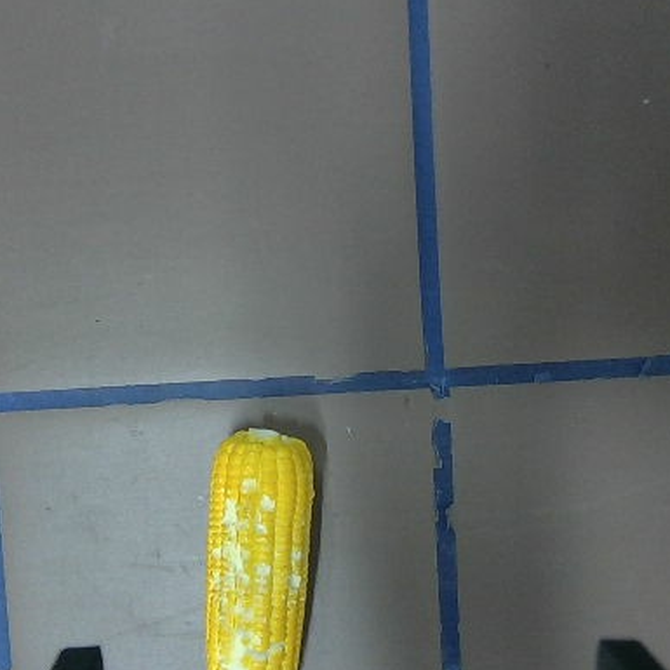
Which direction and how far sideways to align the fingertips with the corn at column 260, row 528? Left 2.3cm.
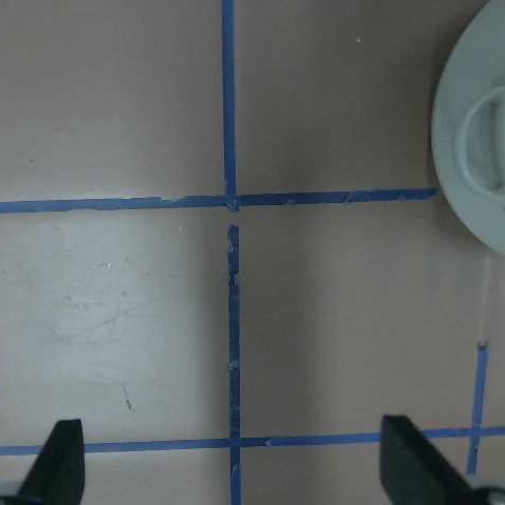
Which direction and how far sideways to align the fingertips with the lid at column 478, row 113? Right 17.4cm.
